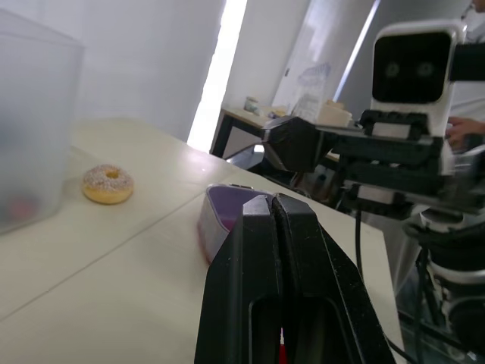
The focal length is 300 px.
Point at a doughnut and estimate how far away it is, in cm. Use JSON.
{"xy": [107, 184], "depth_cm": 45.4}
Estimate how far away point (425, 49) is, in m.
0.151
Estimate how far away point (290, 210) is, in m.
0.079
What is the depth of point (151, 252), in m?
0.393
